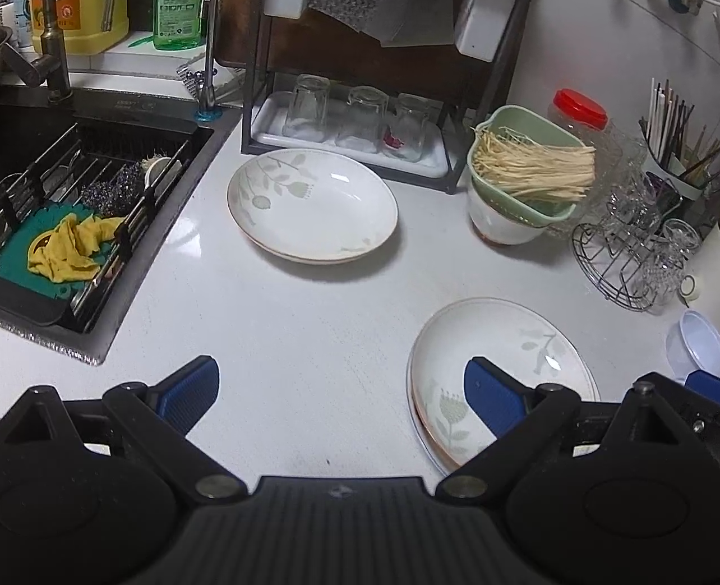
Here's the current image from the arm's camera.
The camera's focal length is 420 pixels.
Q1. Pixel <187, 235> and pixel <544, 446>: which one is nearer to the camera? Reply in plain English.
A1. Of pixel <187, 235> and pixel <544, 446>, the camera is closer to pixel <544, 446>.

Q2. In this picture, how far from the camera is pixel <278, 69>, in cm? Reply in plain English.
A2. From the viewpoint of this photo, pixel <278, 69> is 51.7 centimeters away.

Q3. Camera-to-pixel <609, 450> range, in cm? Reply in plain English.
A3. From the viewpoint of this photo, pixel <609, 450> is 6.5 centimeters away.

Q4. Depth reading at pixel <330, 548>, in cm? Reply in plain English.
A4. From the viewpoint of this photo, pixel <330, 548> is 4.9 centimeters away.

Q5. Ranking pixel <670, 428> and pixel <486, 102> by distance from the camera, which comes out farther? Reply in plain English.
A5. Between pixel <670, 428> and pixel <486, 102>, the greater distance from the camera belongs to pixel <486, 102>.

